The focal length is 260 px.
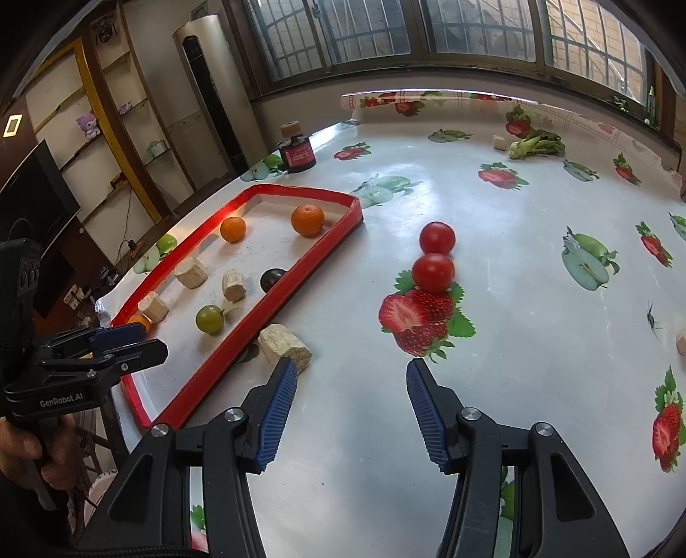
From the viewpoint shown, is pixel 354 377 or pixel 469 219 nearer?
pixel 354 377

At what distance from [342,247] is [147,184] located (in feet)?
6.73

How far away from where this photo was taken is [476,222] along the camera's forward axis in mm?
248

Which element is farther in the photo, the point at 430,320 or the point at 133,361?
the point at 430,320

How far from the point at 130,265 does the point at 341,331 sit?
1.91 metres

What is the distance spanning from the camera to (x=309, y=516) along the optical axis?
0.12 metres

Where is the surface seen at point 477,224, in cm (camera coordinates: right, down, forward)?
(13.3, -7.4, 24.6)

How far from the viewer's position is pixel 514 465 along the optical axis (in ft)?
0.20

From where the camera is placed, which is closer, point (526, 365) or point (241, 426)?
point (241, 426)

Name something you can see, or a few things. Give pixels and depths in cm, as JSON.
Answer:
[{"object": "dark jar", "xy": [297, 155], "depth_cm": 40.6}, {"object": "beige block", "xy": [285, 344], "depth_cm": 17.4}, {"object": "green fruit", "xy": [209, 319], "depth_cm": 21.3}, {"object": "red-rimmed tray", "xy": [296, 275], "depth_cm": 22.1}, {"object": "dark plum", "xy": [273, 279], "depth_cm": 22.2}]

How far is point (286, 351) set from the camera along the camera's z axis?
170 mm

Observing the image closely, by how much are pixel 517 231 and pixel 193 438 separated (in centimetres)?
29.9

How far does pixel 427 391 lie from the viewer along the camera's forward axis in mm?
91

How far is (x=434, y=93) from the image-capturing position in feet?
1.32

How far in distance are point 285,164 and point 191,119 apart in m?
2.01

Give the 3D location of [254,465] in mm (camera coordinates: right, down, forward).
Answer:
(-28, 49, 61)

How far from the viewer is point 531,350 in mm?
154

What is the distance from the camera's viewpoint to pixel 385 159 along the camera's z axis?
0.39m
